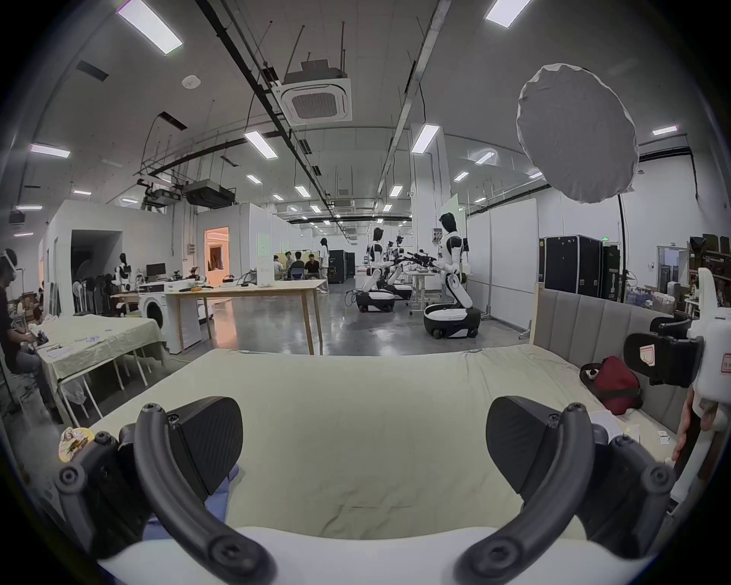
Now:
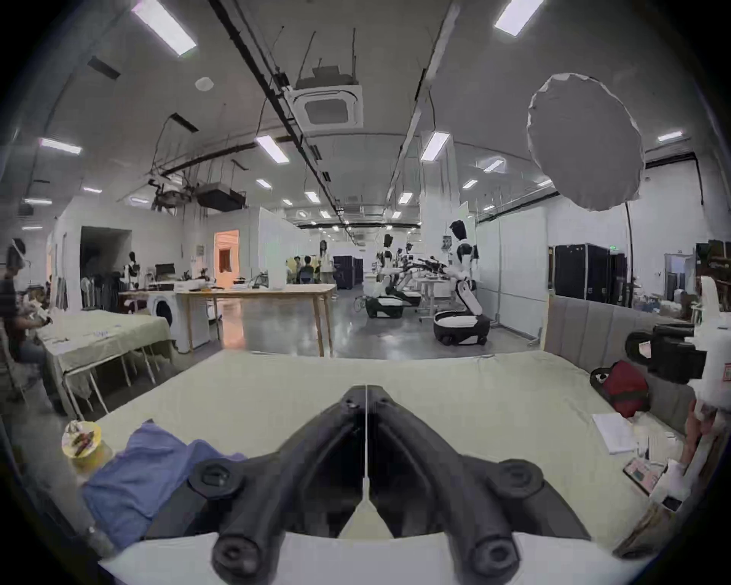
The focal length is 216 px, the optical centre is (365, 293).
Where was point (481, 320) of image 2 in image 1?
[471, 313]
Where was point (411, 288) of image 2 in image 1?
[402, 281]
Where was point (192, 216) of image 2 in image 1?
[182, 215]
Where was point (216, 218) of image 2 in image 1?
[206, 216]
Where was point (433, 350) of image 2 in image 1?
[424, 344]
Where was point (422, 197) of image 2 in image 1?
[413, 190]
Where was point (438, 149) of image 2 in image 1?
[428, 141]
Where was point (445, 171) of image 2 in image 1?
[436, 164]
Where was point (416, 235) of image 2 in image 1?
[407, 227]
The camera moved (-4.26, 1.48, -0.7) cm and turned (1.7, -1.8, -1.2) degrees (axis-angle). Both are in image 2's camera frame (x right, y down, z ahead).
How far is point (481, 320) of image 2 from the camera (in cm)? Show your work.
In image 1: (471, 313)
Lens distortion: too large to triangulate
Estimated depth ≈ 241.2 cm
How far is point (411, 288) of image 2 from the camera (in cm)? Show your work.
In image 1: (402, 281)
Lens distortion: small
With the camera's turn undone = (402, 281) rotated by (-1.7, 1.8, 1.2) degrees = (409, 288)
Disparity in x = 409 − 411 = -2 px, too small to triangulate
Estimated depth ≈ 530.5 cm
